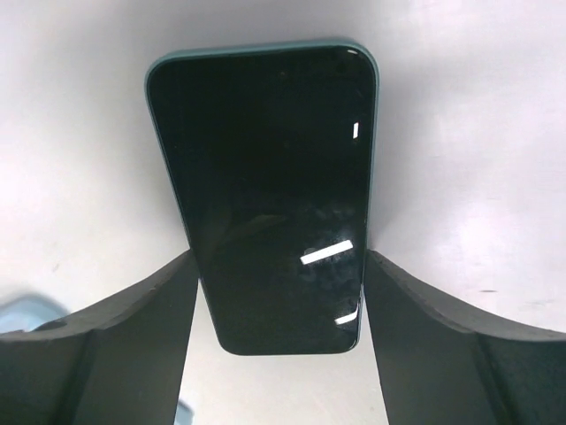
With the gripper opened to 1 inch, will the phone fit between the fingers? (yes/no)
Answer: no
What distance is the phone from the camera at (inches)?
Answer: about 4.5 inches
